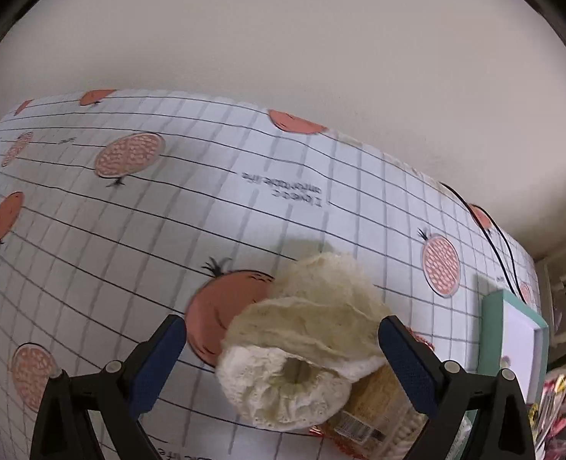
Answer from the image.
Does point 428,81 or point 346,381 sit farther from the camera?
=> point 428,81
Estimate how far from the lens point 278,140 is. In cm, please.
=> about 21.8 cm
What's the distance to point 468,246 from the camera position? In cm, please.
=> about 22.1 cm
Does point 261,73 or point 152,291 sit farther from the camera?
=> point 261,73
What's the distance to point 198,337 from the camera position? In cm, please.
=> about 12.5 cm
